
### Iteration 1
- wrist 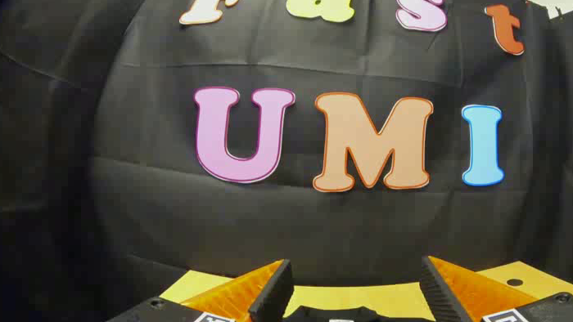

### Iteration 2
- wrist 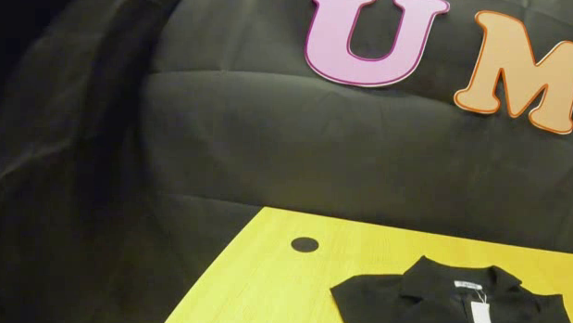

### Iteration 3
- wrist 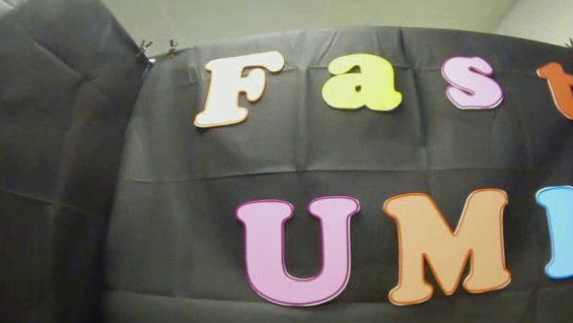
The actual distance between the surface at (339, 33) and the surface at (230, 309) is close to 101 centimetres.
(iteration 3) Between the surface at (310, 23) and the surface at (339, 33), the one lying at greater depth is the surface at (310, 23).
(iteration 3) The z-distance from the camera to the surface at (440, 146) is 77 centimetres.
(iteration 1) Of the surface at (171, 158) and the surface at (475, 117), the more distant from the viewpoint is the surface at (171, 158).
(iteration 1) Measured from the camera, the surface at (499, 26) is 56 centimetres away.
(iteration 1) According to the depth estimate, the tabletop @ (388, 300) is 55 centimetres from the camera.
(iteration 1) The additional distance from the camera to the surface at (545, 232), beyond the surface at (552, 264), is 8 centimetres.
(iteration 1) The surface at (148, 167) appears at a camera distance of 73 centimetres.
